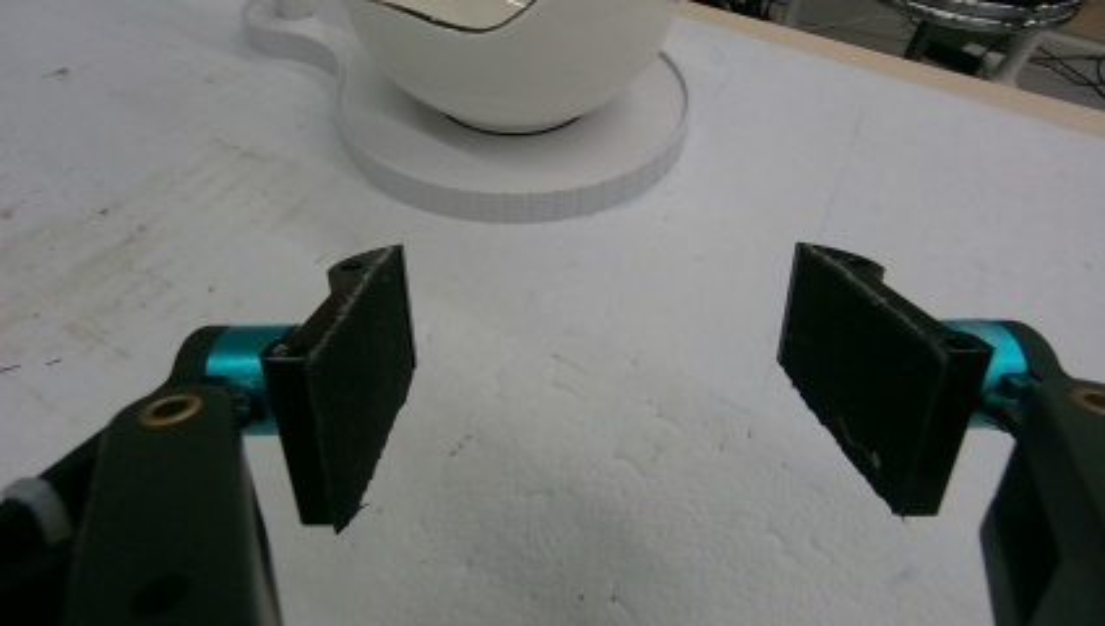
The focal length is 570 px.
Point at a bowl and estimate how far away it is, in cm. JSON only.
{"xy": [509, 50], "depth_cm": 19.0}
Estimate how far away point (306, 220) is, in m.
0.223
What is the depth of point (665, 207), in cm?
23.4
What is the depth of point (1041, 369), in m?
0.078
